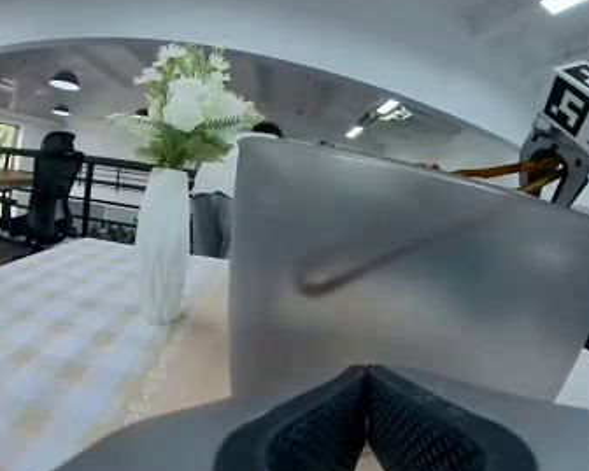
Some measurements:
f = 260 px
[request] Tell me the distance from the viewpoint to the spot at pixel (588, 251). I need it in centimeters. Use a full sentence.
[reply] From the viewpoint of this photo, the spot at pixel (588, 251) is 12.0 cm away.
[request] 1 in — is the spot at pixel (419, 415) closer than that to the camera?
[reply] Nope
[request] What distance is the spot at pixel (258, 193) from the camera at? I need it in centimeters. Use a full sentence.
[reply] The spot at pixel (258, 193) has a depth from the camera of 16.2 cm.
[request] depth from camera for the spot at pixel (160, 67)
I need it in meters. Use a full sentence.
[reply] The spot at pixel (160, 67) is at a depth of 0.284 m.
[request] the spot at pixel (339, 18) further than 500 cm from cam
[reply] Nope
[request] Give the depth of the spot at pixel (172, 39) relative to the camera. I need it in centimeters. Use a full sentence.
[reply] In this image, the depth of the spot at pixel (172, 39) is roughly 204.9 cm.
